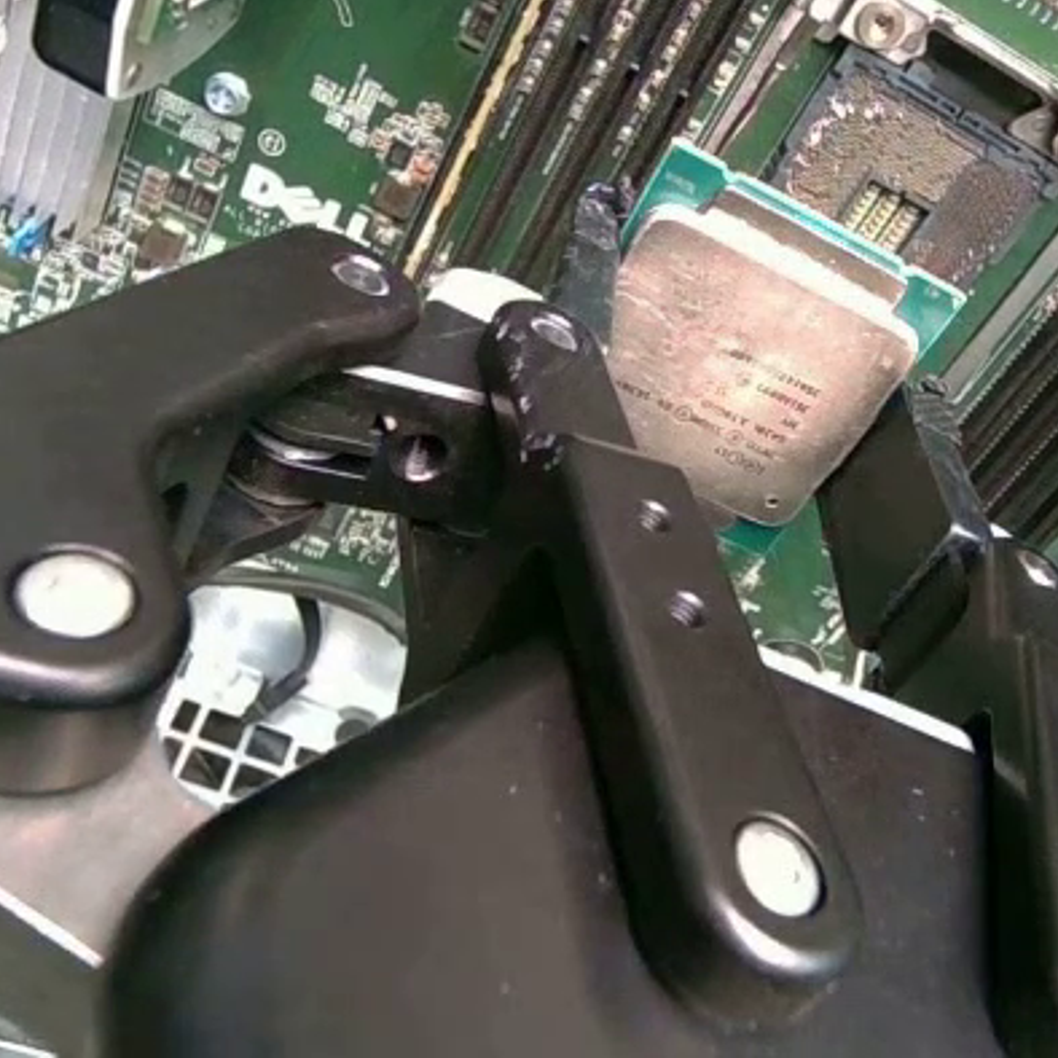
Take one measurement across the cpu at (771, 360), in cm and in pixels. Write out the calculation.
Actual size ≈ 4.1 cm
Edges: (618, 271), (871, 418)
Size in pixels = √((871 - 618)² + (418 - 271)²) = 293 px
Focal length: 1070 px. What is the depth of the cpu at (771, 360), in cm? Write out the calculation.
Depth = focal length × actual size / size in pixels = 1070 × 4.1 / 293 = 15.0 cm
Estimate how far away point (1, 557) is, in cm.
6.1
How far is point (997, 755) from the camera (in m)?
0.093
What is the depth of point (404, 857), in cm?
6.1
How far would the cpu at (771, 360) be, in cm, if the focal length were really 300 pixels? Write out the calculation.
Depth = focal length × actual size / size in pixels = 300 × 4.1 / 293 = 4.2 cm
